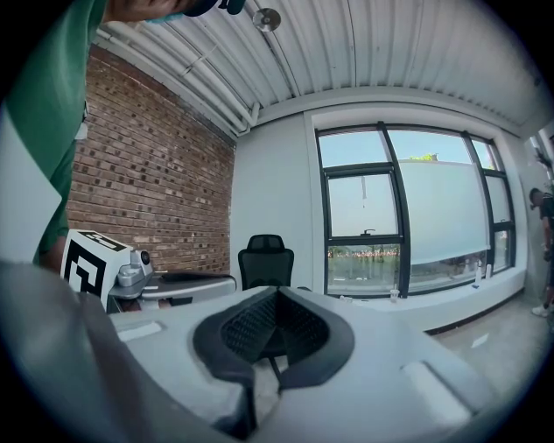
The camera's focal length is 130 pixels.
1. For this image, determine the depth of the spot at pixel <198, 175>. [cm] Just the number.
119.2
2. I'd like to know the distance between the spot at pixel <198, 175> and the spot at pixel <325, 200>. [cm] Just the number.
137.9
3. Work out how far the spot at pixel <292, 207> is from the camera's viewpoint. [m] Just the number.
1.318
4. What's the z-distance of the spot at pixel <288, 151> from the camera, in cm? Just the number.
140.8
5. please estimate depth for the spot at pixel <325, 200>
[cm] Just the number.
141.8
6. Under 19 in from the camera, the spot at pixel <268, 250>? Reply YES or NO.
NO
